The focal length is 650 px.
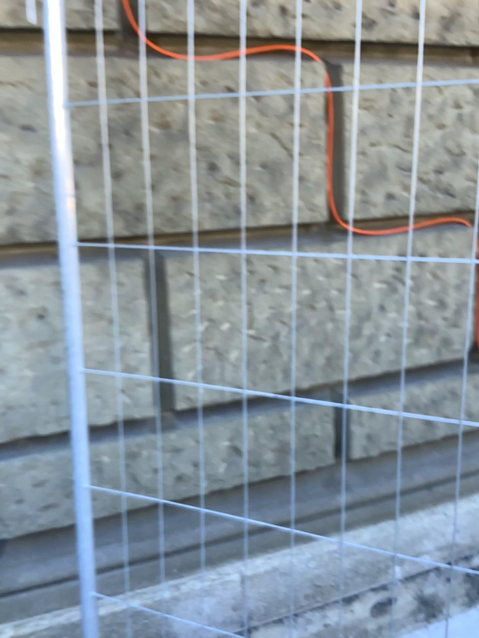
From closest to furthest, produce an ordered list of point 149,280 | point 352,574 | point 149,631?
point 149,280
point 149,631
point 352,574

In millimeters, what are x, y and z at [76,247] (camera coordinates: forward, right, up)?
(1655, -412, 181)

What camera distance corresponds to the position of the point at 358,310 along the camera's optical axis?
6.81 ft

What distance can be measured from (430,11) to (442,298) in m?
0.90

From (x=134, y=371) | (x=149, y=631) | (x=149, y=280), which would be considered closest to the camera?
(x=149, y=280)

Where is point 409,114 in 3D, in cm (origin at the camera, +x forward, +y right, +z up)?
(201, 52, 63)

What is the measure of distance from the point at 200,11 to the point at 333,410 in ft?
3.98

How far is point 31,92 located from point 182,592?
145cm

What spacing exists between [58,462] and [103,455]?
13 cm

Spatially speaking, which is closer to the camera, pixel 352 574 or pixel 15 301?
pixel 15 301

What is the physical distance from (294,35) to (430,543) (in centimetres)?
174

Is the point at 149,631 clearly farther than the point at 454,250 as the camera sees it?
No

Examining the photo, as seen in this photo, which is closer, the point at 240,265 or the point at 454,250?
the point at 240,265

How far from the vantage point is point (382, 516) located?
2255 mm

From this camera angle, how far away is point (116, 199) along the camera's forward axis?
5.68 ft

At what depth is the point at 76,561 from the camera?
177cm

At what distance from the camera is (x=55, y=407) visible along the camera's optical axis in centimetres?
176

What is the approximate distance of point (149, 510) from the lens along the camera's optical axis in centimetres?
196

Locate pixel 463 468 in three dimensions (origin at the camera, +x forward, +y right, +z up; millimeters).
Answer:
(2388, 826, -550)

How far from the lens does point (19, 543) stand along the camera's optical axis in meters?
1.84

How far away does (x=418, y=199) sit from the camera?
2149mm

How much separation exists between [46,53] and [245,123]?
0.60 meters

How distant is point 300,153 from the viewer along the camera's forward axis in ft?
6.20
